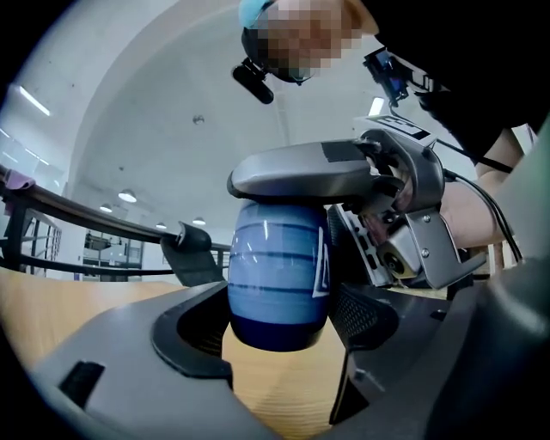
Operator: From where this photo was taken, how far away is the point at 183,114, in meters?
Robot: around 1.772 m
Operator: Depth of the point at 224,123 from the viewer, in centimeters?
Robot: around 221.7 cm
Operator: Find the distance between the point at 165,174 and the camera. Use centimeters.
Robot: around 311.0 cm
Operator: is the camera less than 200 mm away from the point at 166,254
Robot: no
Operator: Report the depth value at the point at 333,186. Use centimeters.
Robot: around 7.7 cm
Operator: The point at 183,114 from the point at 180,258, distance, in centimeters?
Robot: around 284.8 cm
